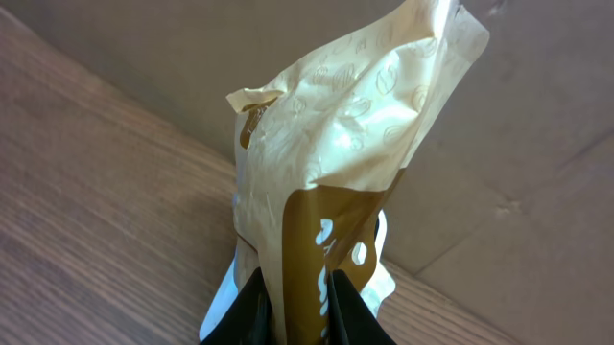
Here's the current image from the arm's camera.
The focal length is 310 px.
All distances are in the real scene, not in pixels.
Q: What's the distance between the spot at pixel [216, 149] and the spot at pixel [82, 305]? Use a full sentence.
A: Taking depth into account, the spot at pixel [216, 149] and the spot at pixel [82, 305] are 17 cm apart.
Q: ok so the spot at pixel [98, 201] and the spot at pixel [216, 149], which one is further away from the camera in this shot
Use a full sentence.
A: Comparing how far the spot at pixel [98, 201] and the spot at pixel [216, 149] are from the camera, the farther is the spot at pixel [216, 149].
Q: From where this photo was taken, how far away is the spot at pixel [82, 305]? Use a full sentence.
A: The z-distance from the camera to the spot at pixel [82, 305] is 20 cm.
